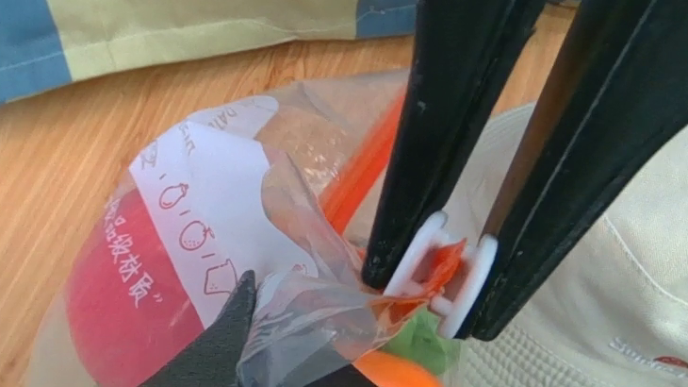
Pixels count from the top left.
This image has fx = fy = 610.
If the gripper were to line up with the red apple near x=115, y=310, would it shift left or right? From what I can see, left.
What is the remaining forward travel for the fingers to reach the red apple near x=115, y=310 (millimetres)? I'd say 7 millimetres.
